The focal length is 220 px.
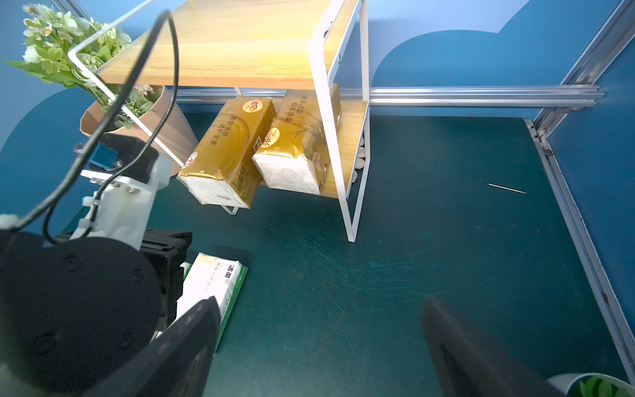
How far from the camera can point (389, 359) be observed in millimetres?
344

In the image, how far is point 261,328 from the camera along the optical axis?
0.395 metres

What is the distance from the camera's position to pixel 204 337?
0.087 meters

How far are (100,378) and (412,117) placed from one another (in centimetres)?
68.4

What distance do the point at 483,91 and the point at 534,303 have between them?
1.352 ft

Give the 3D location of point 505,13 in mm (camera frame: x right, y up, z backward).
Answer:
(358, 309, -420)

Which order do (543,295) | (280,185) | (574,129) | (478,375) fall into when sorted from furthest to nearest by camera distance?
(574,129)
(543,295)
(280,185)
(478,375)

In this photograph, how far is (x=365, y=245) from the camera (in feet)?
1.462

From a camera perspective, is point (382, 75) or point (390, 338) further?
point (382, 75)

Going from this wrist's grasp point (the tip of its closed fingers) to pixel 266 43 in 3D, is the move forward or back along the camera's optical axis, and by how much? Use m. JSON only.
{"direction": "forward", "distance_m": 0.136}

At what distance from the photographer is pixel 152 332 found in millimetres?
136

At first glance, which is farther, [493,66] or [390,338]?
[493,66]

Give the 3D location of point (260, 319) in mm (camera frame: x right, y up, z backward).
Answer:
(-104, -220, -403)

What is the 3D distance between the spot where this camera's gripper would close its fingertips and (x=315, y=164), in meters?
0.215

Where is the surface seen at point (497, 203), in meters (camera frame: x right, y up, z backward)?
(0.362, -0.028, -0.448)

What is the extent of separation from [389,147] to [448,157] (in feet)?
0.451

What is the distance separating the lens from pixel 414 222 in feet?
1.493

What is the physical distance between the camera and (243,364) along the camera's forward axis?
1.213ft

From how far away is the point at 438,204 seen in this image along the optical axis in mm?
466

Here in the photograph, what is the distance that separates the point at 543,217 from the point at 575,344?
0.195 metres

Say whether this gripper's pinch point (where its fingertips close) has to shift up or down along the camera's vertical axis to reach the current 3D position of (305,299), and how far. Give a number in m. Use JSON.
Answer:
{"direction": "down", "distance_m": 0.139}

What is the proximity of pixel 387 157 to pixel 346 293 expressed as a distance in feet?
1.038

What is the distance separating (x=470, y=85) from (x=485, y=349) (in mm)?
630

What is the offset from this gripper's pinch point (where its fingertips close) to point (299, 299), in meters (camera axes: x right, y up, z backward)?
(-0.033, -0.140, -0.315)

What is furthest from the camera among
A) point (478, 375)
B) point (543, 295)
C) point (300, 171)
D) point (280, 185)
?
point (543, 295)

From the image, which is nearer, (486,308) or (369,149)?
(486,308)

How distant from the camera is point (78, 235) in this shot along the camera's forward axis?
0.455 feet
